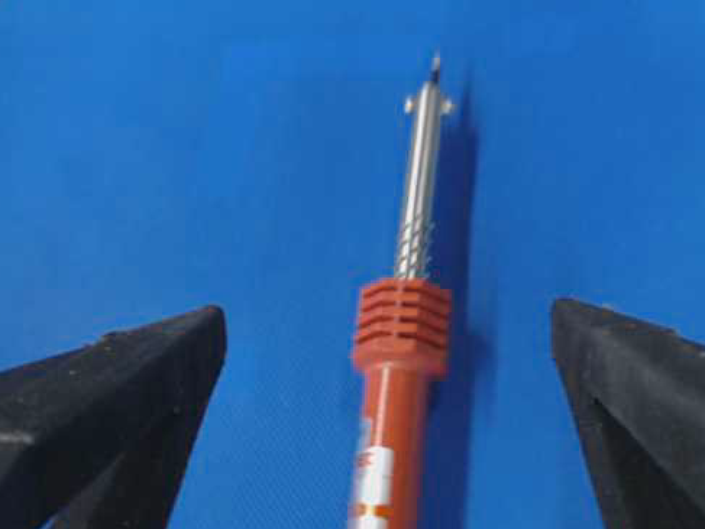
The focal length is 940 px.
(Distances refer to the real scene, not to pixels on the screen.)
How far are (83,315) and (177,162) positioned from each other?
0.062 meters

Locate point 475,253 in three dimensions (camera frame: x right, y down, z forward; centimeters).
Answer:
(3.6, -0.3, 27.4)

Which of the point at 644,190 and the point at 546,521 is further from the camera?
the point at 644,190

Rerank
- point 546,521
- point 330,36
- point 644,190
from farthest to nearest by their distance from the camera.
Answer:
point 330,36
point 644,190
point 546,521

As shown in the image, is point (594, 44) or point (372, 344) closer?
point (372, 344)

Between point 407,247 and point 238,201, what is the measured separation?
6.9 centimetres

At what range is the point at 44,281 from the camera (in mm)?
305

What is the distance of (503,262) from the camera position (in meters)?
0.271

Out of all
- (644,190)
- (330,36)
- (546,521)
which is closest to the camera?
(546,521)

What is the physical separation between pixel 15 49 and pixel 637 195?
24.5 centimetres

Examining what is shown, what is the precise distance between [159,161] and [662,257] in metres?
0.167

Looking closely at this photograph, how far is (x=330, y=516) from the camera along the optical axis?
0.238 meters

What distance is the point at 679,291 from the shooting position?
0.254 metres

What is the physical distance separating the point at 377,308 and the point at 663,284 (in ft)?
0.262

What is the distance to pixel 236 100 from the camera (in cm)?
33.2

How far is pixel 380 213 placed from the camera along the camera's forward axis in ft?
0.947

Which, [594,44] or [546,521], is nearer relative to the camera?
[546,521]

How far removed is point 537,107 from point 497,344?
88 millimetres

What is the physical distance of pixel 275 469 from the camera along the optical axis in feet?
0.815

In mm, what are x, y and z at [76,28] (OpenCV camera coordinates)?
(-108, -92, 373)

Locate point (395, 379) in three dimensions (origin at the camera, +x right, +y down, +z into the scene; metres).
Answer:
(0.011, 0.029, 0.237)

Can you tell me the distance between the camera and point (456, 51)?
323mm

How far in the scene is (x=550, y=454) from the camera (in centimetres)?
23.6
